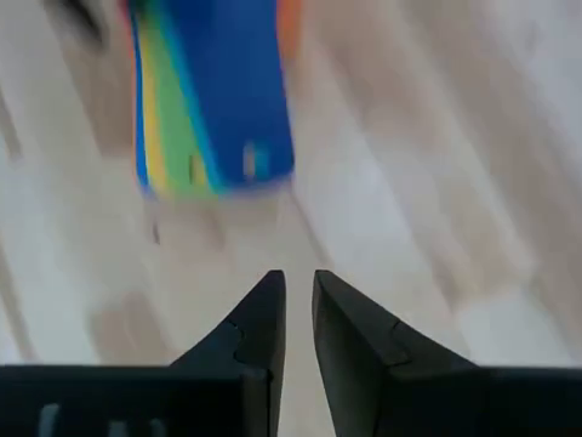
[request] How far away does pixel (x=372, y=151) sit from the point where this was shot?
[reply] 8 in.
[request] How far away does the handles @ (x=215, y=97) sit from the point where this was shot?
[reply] 6 in.
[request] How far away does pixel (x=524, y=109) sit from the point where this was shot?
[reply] 8 in.
